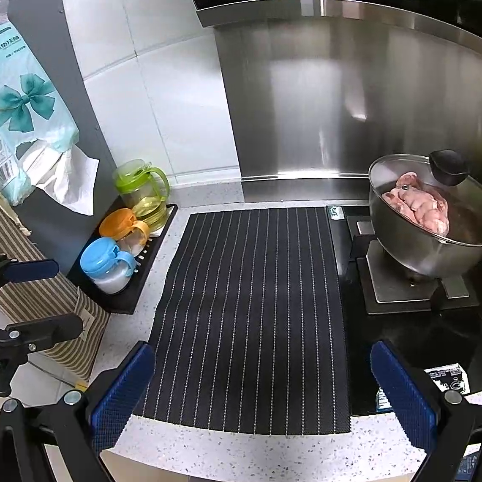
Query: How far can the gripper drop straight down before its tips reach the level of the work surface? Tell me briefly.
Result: The fingertips are 0.225 metres off the work surface.
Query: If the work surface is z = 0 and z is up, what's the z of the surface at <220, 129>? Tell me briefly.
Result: Relative to the work surface, the height of the surface at <220, 129> is 0.176 metres.
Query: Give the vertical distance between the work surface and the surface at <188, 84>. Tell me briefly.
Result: The surface at <188, 84> is 0.283 metres above the work surface.
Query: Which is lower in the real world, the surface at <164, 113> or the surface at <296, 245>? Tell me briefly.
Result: Of the surface at <164, 113> and the surface at <296, 245>, the surface at <296, 245> is lower.
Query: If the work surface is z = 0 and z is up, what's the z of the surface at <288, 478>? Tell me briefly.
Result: Measured up from the work surface, the surface at <288, 478> is at 0.000 metres.
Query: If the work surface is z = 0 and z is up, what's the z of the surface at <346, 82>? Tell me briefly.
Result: Relative to the work surface, the height of the surface at <346, 82> is 0.262 metres.
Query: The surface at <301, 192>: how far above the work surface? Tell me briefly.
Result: Relative to the work surface, the height of the surface at <301, 192> is 0.017 metres.
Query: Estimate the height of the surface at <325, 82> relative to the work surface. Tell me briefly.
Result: Measured up from the work surface, the surface at <325, 82> is at 0.260 metres.
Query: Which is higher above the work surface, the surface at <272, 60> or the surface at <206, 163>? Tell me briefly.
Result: The one that's higher is the surface at <272, 60>.
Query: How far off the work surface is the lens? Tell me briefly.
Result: The lens's height over the work surface is 0.347 metres.
